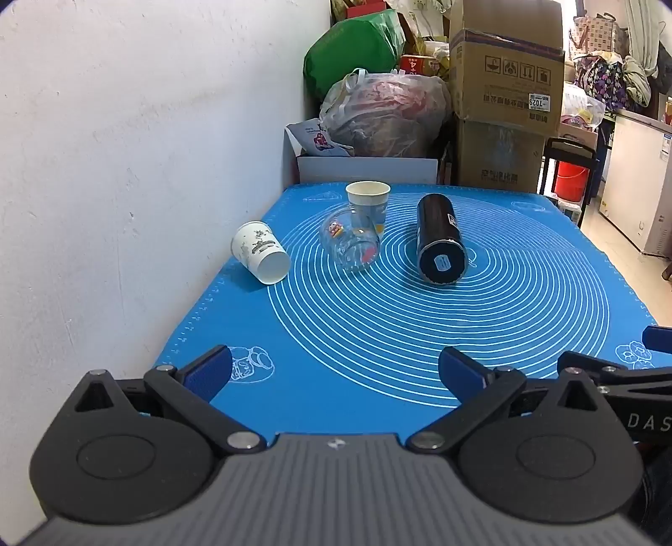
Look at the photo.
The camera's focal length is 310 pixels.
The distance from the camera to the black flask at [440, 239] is 368 mm.
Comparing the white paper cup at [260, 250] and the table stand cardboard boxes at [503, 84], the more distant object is the table stand cardboard boxes.
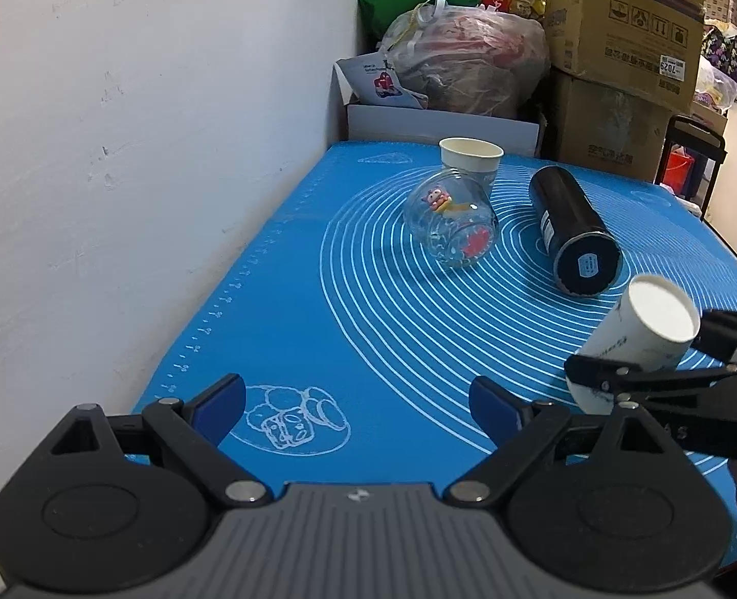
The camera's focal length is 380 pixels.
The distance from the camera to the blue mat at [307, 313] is 293 mm.
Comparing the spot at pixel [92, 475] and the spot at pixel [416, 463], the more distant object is the spot at pixel [416, 463].
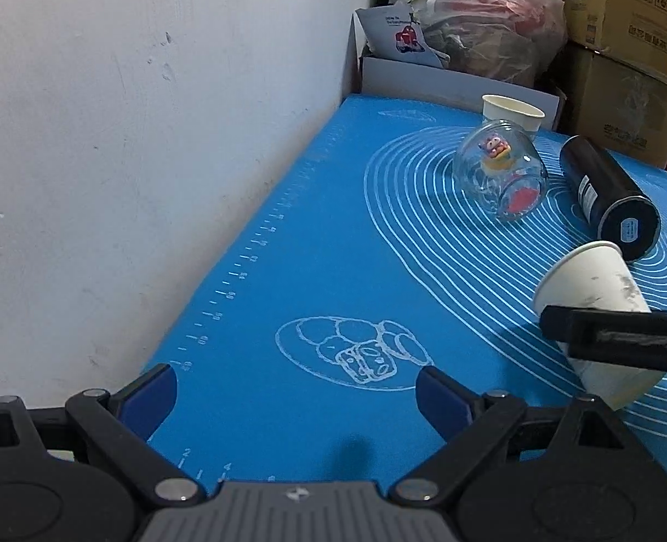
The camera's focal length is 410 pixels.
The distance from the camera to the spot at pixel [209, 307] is 233 mm.
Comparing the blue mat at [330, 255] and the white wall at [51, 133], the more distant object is the blue mat.
